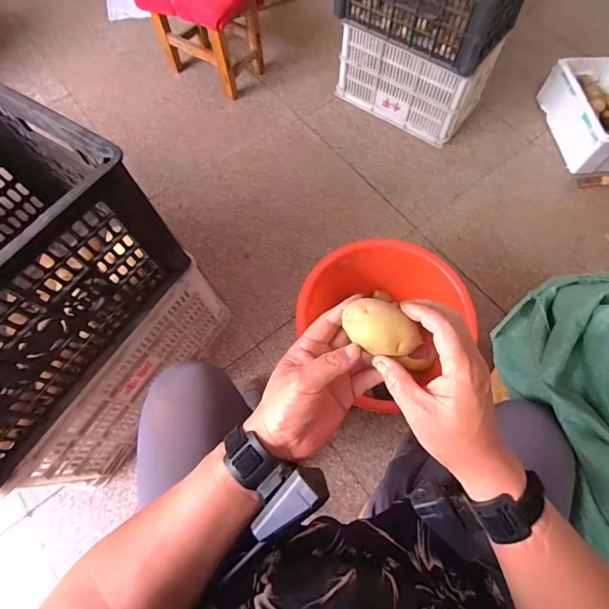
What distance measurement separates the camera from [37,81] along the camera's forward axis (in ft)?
4.519

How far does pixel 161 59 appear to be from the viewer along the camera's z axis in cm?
143.3

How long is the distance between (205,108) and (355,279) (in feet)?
3.197

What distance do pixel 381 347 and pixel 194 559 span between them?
0.239 metres

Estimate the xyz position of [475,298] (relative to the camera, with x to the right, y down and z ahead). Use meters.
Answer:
(0.497, -0.019, 1.008)

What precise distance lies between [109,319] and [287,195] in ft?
2.347

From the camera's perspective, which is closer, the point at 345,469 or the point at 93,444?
the point at 93,444

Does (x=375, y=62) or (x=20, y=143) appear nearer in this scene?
(x=20, y=143)

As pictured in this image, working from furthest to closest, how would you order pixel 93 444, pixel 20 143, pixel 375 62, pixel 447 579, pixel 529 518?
pixel 375 62, pixel 93 444, pixel 20 143, pixel 447 579, pixel 529 518

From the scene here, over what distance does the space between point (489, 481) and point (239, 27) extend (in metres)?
1.640

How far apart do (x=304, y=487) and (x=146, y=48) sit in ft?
5.769

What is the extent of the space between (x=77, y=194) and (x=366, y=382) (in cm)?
39.8

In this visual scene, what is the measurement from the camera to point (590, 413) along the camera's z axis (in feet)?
1.502

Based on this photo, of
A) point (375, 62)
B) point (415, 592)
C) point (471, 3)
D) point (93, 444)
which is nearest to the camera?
point (415, 592)

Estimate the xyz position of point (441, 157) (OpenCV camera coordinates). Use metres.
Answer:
(0.494, -0.529, 1.235)

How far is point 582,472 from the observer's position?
443 mm

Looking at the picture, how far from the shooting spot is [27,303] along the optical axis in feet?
1.559

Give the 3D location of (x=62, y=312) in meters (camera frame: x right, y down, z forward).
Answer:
(-0.338, 0.010, 0.534)

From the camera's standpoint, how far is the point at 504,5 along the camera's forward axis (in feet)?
2.996

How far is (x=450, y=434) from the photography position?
0.946 feet

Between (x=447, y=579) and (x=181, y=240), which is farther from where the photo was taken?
(x=181, y=240)

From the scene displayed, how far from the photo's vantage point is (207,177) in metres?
1.207

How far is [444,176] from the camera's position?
120.6 cm
